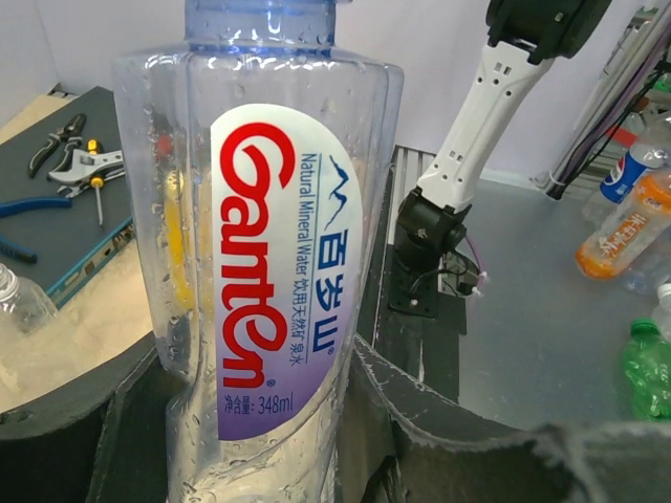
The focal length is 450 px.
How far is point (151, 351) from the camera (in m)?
0.108
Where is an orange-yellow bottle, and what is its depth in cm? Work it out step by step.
Location: (656, 203)
Edge pixels: (629, 197), (663, 230)
Apparent span = sqrt((663 - 629)**2 + (230 - 197)**2) = 47 px
True span ~ 6.3 cm
Depth = focal length * true span / apparent span = 450 * 6.3 / 47 = 60.3 cm
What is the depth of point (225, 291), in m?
0.081
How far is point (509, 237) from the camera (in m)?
0.760
